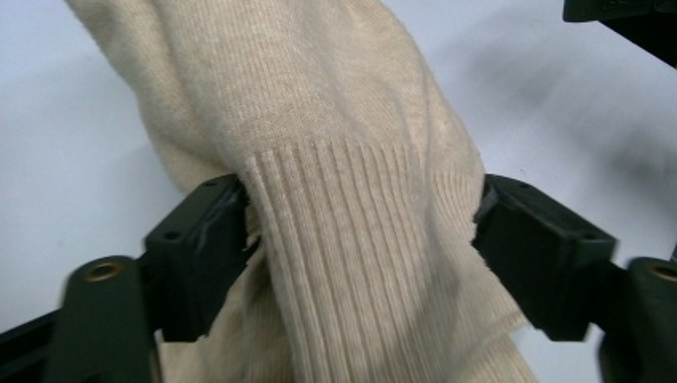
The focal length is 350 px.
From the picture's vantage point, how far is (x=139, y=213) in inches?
7.51

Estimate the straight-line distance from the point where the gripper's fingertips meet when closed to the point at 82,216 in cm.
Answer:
16.3

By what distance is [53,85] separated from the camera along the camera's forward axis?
0.22 m

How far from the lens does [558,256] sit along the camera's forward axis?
7.2cm

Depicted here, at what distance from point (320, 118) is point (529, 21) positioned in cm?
41.6

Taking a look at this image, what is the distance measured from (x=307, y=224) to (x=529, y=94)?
32.2cm

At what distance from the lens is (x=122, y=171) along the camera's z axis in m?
0.20

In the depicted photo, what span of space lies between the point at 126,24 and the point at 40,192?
139 mm

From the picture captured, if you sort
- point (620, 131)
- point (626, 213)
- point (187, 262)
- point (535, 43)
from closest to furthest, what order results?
point (187, 262) → point (626, 213) → point (620, 131) → point (535, 43)

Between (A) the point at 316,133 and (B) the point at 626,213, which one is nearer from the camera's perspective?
(A) the point at 316,133

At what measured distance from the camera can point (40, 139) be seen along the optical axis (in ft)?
0.65

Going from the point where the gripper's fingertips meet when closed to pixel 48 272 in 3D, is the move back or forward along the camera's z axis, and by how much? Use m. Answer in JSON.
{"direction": "forward", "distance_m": 0.055}

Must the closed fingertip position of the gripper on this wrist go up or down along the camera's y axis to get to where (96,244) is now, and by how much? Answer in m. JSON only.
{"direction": "down", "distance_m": 0.021}

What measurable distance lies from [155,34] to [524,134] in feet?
0.94

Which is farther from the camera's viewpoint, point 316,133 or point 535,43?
point 535,43

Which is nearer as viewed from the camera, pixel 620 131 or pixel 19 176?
pixel 19 176

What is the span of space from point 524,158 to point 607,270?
23.3cm

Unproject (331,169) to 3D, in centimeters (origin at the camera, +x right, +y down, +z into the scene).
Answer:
(-0.1, -0.5, 8.0)

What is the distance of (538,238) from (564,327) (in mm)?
19

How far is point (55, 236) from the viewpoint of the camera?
0.17 m

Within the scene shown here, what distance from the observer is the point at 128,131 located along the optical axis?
0.21 m

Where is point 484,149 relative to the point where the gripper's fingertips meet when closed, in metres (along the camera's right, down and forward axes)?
(0.106, -0.040, 0.161)

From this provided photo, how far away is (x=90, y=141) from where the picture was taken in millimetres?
205

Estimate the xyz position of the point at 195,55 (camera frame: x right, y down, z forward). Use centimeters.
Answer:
(-3.7, -3.5, 9.0)

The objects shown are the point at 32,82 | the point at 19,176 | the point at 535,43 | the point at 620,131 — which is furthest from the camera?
the point at 535,43

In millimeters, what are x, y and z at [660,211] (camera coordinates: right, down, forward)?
(267, 17, 283)

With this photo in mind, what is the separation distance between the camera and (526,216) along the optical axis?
8.0 centimetres
